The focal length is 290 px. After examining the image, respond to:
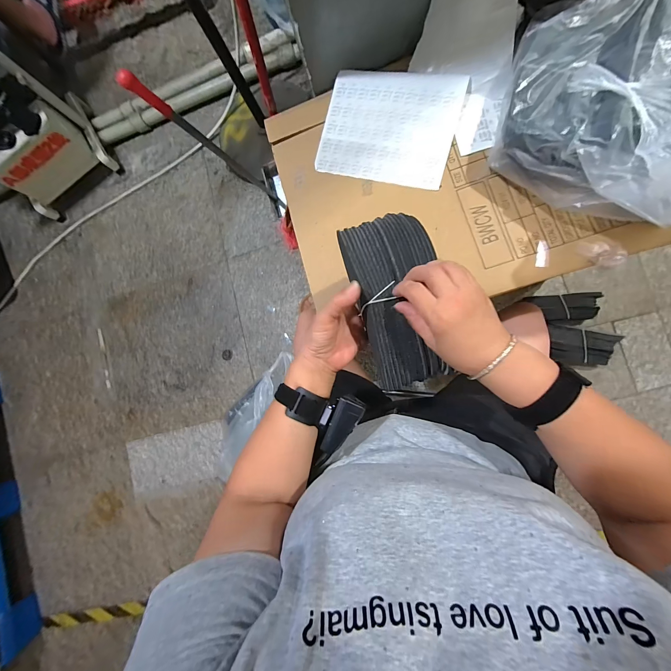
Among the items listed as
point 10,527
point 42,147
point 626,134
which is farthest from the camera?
point 10,527

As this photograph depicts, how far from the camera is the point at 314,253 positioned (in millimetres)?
489

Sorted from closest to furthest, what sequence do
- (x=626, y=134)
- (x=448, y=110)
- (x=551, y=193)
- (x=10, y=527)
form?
1. (x=626, y=134)
2. (x=551, y=193)
3. (x=448, y=110)
4. (x=10, y=527)

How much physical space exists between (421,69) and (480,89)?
101 millimetres

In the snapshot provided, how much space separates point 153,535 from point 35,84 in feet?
5.667

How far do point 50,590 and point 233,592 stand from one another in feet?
5.911

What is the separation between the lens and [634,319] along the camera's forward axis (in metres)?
0.942

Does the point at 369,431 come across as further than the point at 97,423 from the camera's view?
No

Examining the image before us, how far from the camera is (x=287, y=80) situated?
3.956ft

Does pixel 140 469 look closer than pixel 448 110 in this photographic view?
No

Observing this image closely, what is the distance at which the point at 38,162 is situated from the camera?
3.526 ft

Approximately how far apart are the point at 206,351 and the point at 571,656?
1.197m

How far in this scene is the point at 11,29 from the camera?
1.125 metres

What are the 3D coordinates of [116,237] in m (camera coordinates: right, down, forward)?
(-0.933, -0.417, 1.225)

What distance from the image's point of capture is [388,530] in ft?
0.646

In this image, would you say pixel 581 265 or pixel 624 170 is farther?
pixel 581 265

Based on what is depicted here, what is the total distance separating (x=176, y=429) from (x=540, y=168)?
1.362 metres

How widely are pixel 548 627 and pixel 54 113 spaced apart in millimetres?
1710

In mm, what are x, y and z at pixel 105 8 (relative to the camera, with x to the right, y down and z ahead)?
(-998, -1420, 1247)

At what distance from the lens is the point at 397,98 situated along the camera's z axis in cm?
47.1

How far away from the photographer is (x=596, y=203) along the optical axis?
37.2cm

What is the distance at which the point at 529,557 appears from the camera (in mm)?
171

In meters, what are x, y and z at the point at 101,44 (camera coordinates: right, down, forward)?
(-1.088, -1.354, 1.334)
